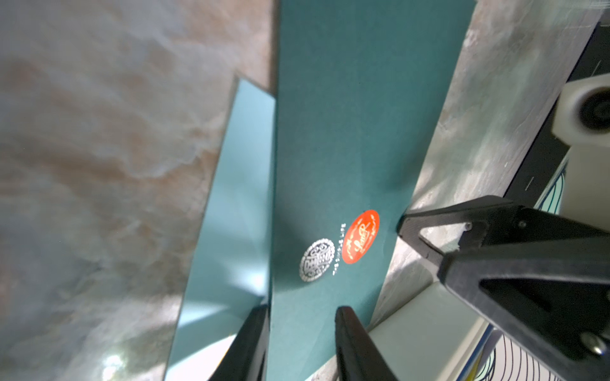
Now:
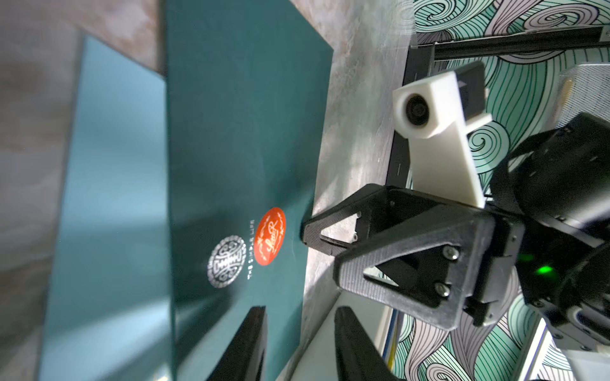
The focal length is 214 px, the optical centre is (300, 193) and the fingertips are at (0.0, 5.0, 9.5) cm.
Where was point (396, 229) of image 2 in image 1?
[536, 245]
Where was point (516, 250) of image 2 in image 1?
out of view
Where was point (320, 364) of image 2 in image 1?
[392, 341]
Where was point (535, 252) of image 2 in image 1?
out of view
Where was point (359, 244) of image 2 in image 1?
[478, 248]
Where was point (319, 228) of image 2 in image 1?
[420, 225]
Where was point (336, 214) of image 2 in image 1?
[443, 216]
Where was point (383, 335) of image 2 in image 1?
[470, 346]
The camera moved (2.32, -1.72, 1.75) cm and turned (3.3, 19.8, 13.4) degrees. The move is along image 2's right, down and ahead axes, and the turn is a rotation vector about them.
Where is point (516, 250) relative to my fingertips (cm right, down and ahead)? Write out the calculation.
Same point in image 1: out of view, so can't triangulate
Depth: about 13.0 cm
Right of the camera: about 13.2 cm
Down from the camera: about 3.2 cm
From the fingertips = (right, down, depth) - fingertips = (13.2, 3.2, 13.0) - (0.0, 5.0, 9.5) = (13.2, -1.8, 3.5) cm
Between the fingers? no
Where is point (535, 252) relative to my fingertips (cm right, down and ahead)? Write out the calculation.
Same point in image 1: out of view, so can't triangulate
Depth: about 18.5 cm
Right of the camera: about 20.4 cm
Down from the camera: about 4.7 cm
From the fingertips = (right, down, depth) - fingertips = (20.4, 4.7, 18.5) - (0.0, 5.0, 9.5) = (20.4, -0.3, 9.0) cm
Between the fingers? no
